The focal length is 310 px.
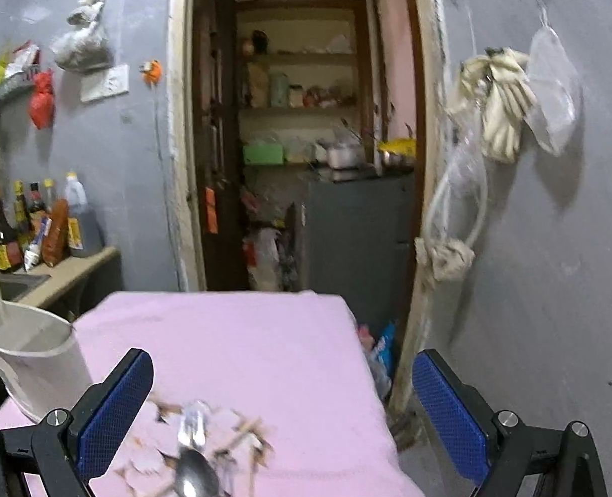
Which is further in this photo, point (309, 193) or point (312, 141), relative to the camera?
point (312, 141)

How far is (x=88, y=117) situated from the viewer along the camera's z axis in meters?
0.687

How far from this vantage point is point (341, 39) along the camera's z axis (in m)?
1.731

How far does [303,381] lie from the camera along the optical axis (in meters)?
0.354

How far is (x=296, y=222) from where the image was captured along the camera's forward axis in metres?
1.575

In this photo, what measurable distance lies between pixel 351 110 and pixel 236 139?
855mm

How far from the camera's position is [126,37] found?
619 millimetres

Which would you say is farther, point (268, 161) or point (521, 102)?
point (268, 161)

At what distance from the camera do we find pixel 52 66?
0.608 m

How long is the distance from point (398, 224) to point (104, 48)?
122.4 centimetres

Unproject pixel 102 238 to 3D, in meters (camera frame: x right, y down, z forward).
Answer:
(-0.629, -0.040, 0.808)

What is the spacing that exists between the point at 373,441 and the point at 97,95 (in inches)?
39.82

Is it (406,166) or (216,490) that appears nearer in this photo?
(216,490)

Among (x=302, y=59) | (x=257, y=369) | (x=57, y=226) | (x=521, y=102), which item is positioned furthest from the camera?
(x=302, y=59)

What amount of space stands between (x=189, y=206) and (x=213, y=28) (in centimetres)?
116.4

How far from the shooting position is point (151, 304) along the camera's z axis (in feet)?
1.604

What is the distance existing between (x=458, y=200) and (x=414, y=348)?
515mm

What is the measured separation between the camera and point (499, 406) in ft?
1.950

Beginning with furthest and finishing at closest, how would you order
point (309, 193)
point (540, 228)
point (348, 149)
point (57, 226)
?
point (348, 149), point (309, 193), point (57, 226), point (540, 228)

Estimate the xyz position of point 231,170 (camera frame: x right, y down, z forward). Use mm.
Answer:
(-402, -436, 1629)

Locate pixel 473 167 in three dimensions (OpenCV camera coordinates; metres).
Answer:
(0.394, -0.192, 0.629)

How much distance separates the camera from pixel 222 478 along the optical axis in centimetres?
21.2

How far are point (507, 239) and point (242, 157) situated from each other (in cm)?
156.9
